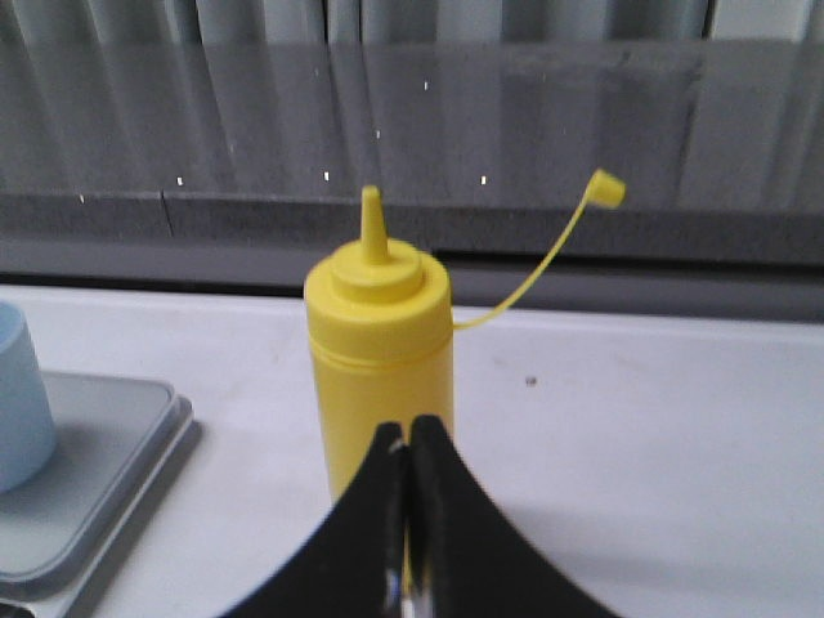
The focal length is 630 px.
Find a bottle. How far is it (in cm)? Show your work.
Pixel: (379, 296)
Edges: (310, 347), (452, 329)
Size in pixels = √((452 - 310)² + (347 - 329)²) = 143 px
True size ≈ 5.9 cm
Depth = focal length × true size / size in pixels = 630 × 5.9 / 143 = 26.0 cm
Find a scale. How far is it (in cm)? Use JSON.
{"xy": [121, 428], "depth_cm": 38.1}
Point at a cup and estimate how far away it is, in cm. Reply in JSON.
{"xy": [27, 425], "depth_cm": 33.4}
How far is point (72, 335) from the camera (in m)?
0.536
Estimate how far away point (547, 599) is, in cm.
6.3
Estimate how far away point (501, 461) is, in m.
0.396
